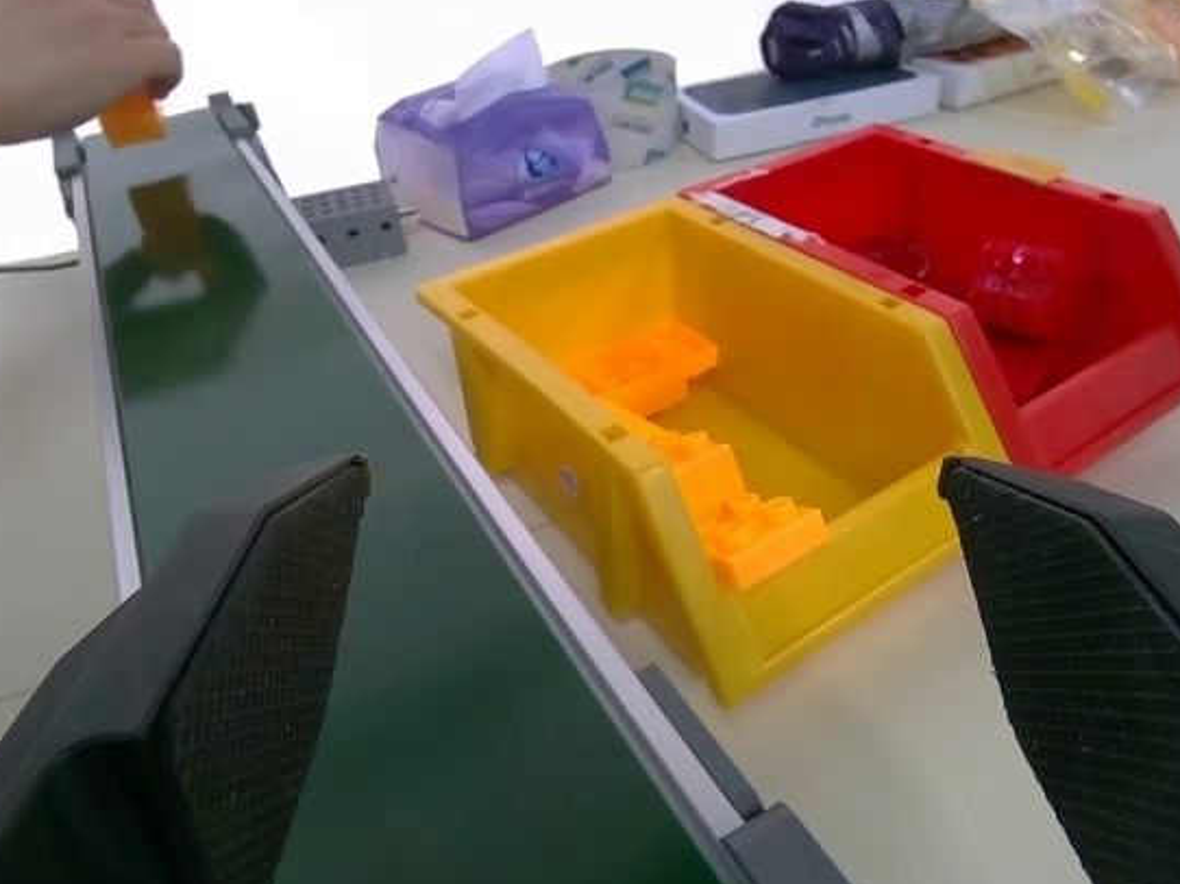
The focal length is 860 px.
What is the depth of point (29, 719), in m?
0.060
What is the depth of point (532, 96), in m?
0.552
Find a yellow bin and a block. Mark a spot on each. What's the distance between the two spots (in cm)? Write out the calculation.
Yellow bin: at (752, 430), depth: about 35.0 cm
Block: at (138, 116), depth: about 44.4 cm
Gap in the image plane: about 34.1 cm
Depth gap = 44.4 - 35.0 = 9.4 cm
Straight-line distance = sqrt(gap in the image plane^2 + depth gap^2) = sqrt(34.1^2 + 9.4^2) = 35.4 cm
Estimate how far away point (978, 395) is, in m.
0.261
